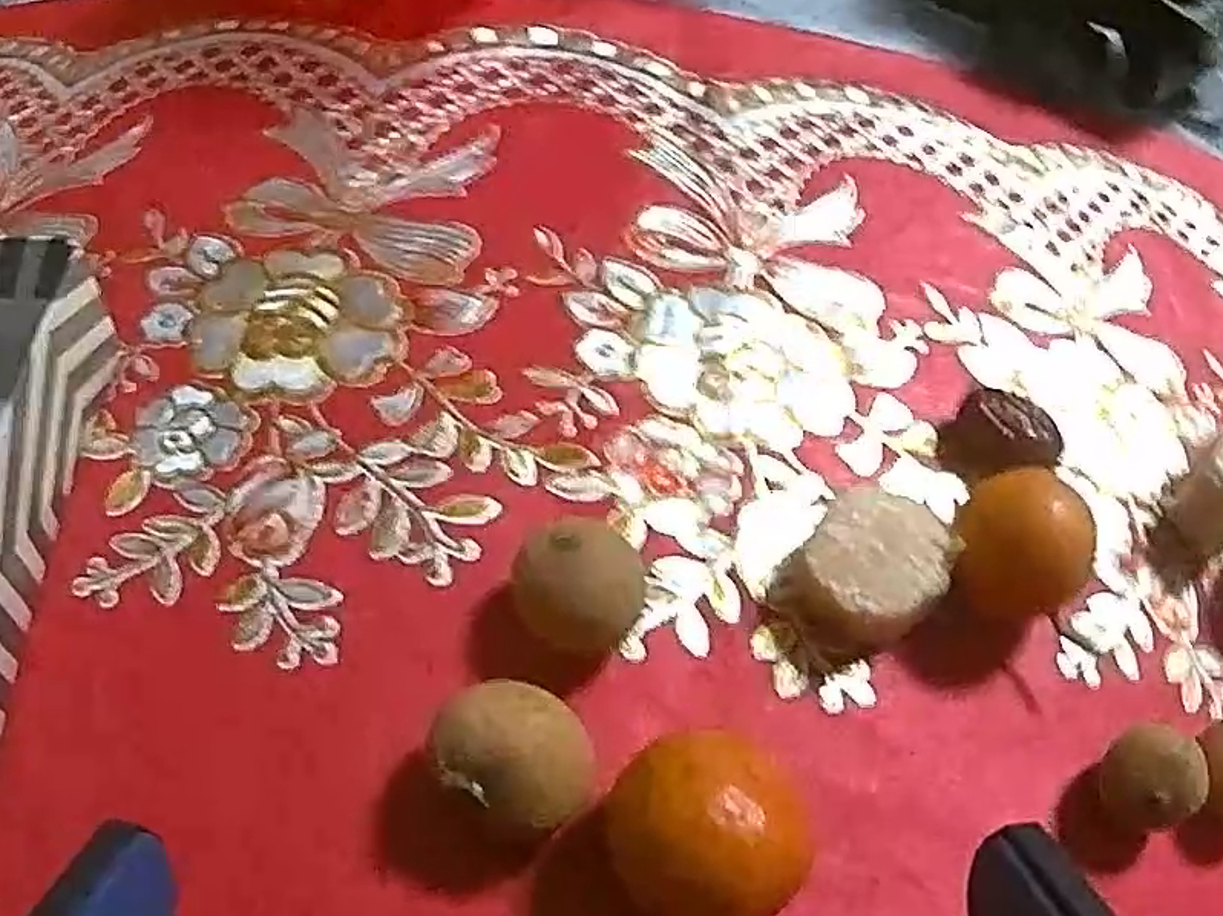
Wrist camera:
Operator: Working left-to-right across the frame, which of the orange at pixel 705,821 and the brown round fruit at pixel 509,745 gets handled last, the orange at pixel 705,821 or the brown round fruit at pixel 509,745?
Robot: The orange
Operator: A person stands opposite the camera, facing it. Is 'reach left from the orange at pixel 705,821' the right advice for getting the brown round fruit at pixel 509,745?
Robot: No
